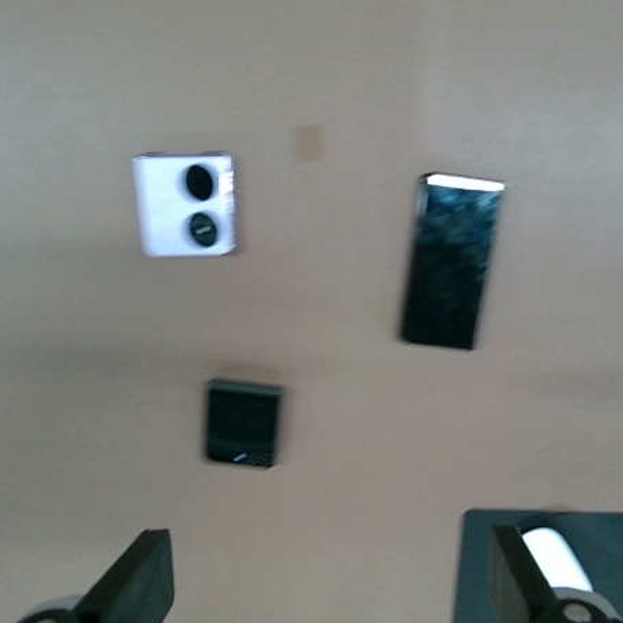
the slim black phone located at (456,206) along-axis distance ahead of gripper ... 13.0 inches
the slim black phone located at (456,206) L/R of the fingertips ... right
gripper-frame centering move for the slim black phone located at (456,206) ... 3.5 inches to the right, 5.8 inches up
